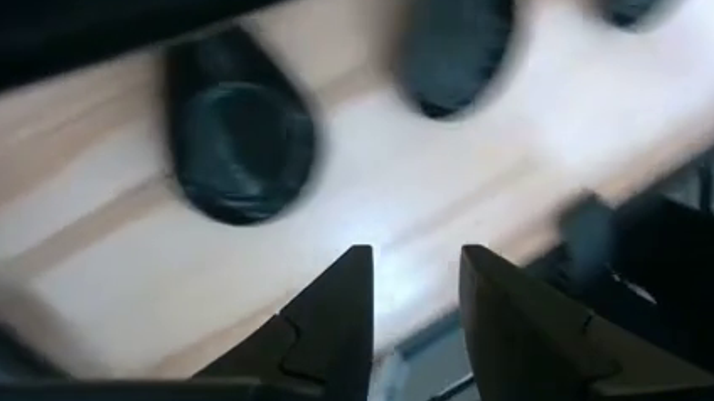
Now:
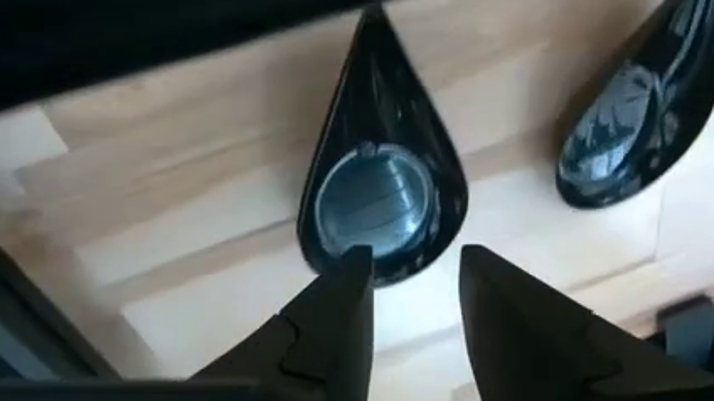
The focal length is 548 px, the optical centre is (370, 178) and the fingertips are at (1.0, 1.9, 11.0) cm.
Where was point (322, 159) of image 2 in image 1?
[177, 108]
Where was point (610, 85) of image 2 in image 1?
out of view
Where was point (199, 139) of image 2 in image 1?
[58, 105]
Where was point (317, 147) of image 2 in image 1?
[168, 98]
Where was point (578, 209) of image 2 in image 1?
[445, 121]
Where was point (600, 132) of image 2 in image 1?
[438, 45]
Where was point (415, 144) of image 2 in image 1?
[263, 77]
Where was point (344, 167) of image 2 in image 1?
[201, 111]
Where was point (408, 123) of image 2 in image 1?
[249, 61]
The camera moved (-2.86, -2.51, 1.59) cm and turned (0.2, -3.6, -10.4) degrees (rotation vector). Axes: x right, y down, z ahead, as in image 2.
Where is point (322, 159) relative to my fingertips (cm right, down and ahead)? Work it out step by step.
Same point in image 1: (177, 108)
Lens distortion: small
Corrected for the turn = (177, 108) rotated by (-0.2, 3.6, 10.4) degrees = (230, 81)
Parallax in x = 230 − 322 = -92 px
Pixels from centre = 230 − 370 = -140 px
Depth = (focal length × move right − pixels from centre × move ahead) ÷ parallax = (548 × (-2.86) − (-140) × 1.59) ÷ (-92) = (-1567.28 − (-222.6)) ÷ (-92) = -1344.68 ÷ (-92) = 14.6 cm
Right of the camera = (x − centre x) × depth ÷ focal length = (322 − 370) × 14.6 ÷ 548 = -1.3 cm
Down from the camera = (y − centre y) × depth ÷ focal length = (159 − 178) × 14.6 ÷ 548 = -0.5 cm
From the fingertips = (right, down, depth) − fingertips = (-1.3, -0.5, 14.6) − (1.0, 1.9, 11.0) = (-2.3, -2.4, 3.6) cm
Would closing now pinch that exact spot? no
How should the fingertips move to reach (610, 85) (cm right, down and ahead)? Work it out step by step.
Same point in image 1: out of view, so can't triangulate
Depth ≈ 15.0 cm
Right of the camera = (x − centre x) × depth ÷ focal length = (610 − 370) × 15.0 ÷ 548 = 6.6 cm
Down from the camera = (y − centre y) × depth ÷ focal length = (85 − 178) × 15.0 ÷ 548 = -2.5 cm
From the fingertips = (right, down, depth) − fingertips = (6.6, -2.5, 15.0) − (1.0, 1.9, 11.0) = (5.6, -4.4, 4.0) cm
Would closing now pinch that exact spot? no
